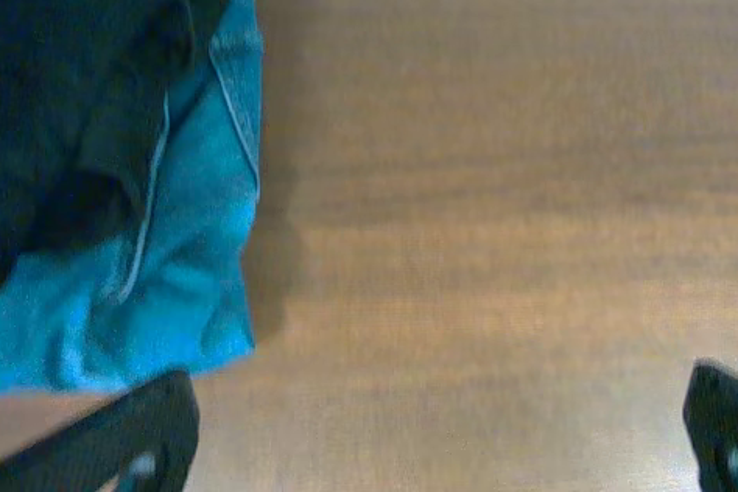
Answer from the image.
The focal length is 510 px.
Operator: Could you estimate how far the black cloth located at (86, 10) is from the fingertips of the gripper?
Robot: 26.9 cm
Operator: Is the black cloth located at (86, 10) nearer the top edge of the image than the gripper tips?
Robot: yes
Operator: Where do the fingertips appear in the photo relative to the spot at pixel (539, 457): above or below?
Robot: above
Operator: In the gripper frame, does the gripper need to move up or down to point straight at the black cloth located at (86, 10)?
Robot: up
